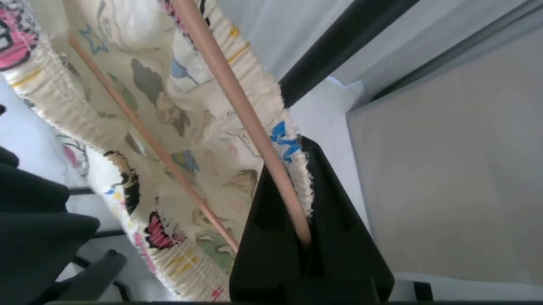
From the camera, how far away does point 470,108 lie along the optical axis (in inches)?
38.67

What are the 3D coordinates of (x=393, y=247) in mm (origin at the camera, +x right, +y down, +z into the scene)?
(564, 435, 1247)

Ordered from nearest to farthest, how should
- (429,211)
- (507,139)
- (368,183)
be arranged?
(507,139) < (429,211) < (368,183)

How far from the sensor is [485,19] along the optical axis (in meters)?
1.020

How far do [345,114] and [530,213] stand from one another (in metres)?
0.862

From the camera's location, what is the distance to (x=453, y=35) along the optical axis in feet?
3.650

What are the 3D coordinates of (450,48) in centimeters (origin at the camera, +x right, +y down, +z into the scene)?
(77.8, -44.8, 116.5)

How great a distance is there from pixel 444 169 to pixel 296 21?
0.805m

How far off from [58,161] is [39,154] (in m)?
0.058

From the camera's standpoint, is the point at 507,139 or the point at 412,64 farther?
the point at 412,64

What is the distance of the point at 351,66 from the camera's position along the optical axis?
1420mm

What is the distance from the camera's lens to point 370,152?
1361 mm

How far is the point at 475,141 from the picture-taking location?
0.967m

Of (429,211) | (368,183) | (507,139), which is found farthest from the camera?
(368,183)

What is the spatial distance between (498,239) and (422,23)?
848 mm

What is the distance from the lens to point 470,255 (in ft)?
3.219

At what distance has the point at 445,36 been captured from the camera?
3.694ft

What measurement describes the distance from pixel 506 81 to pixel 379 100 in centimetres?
50.2

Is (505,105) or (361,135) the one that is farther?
(361,135)

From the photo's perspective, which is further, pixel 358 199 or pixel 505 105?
pixel 358 199

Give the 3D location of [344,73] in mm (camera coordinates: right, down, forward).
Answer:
(403, -429, 1475)

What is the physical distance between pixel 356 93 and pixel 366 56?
26.4 cm

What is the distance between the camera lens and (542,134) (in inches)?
32.08
